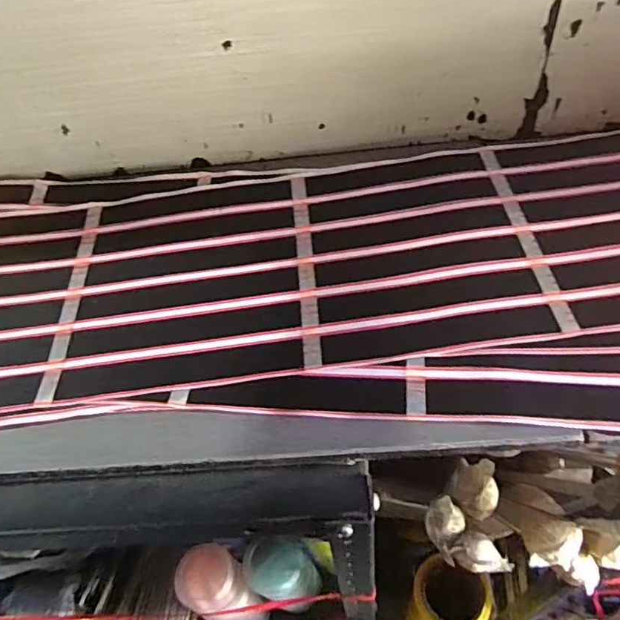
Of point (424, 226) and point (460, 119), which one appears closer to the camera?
point (424, 226)

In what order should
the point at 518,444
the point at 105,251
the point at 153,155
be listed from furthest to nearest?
the point at 153,155
the point at 105,251
the point at 518,444

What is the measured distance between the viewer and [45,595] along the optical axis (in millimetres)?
582

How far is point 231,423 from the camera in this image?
1.219ft

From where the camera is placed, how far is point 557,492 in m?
0.62

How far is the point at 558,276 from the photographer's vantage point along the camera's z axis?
400 mm

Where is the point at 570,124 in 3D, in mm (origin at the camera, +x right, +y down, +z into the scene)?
(253, -180, 508)

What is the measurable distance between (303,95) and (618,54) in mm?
278

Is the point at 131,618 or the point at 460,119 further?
the point at 131,618

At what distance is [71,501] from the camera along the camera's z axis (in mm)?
382

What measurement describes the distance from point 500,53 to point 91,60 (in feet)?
1.17

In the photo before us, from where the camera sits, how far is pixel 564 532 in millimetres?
413

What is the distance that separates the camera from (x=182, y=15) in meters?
0.43

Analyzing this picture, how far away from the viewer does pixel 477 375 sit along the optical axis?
37.0 cm

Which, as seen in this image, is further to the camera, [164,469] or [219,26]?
[219,26]

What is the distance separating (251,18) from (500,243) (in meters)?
0.27

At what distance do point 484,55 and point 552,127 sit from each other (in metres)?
0.11

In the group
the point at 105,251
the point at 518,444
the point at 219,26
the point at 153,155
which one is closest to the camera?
the point at 518,444

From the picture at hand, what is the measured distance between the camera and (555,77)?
469 millimetres

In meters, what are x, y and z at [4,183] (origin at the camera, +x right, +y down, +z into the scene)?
(-0.324, -0.135, 0.565)

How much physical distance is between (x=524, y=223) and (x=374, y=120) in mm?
173

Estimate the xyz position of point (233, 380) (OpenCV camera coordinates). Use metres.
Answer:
(-0.055, 0.050, 0.384)

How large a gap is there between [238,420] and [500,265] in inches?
9.07
